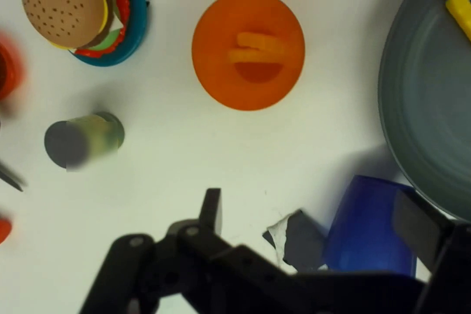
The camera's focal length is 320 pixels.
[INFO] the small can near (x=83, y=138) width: 1.6 in
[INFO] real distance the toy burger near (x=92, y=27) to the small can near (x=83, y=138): 3.6 in
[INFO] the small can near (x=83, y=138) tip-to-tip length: 2.8 in
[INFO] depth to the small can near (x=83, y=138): 10.9 in
